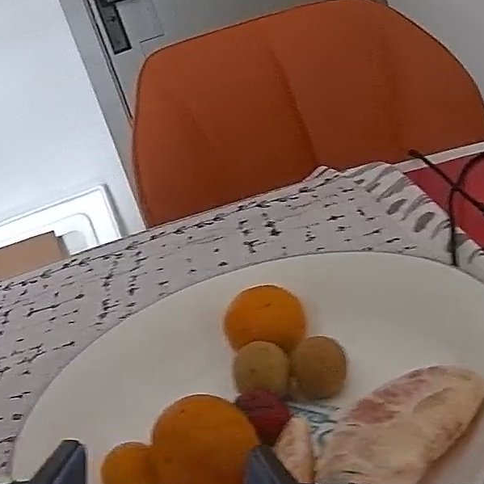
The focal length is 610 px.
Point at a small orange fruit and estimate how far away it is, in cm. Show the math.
Position in the image: (264, 312)
Endpoints: (225, 316), (305, 321)
Size in the image = √((305 - 225)² + (321 - 316)²) = 80 px
Physical size ≈ 3.8 cm
Distance from the camera = focal length · physical size / size in the image = 610 · 3.8 / 80 = 29.0 cm
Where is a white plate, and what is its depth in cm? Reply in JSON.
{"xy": [398, 315], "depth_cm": 25.9}
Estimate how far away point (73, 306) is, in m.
0.451
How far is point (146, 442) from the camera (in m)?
0.267
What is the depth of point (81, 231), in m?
1.802
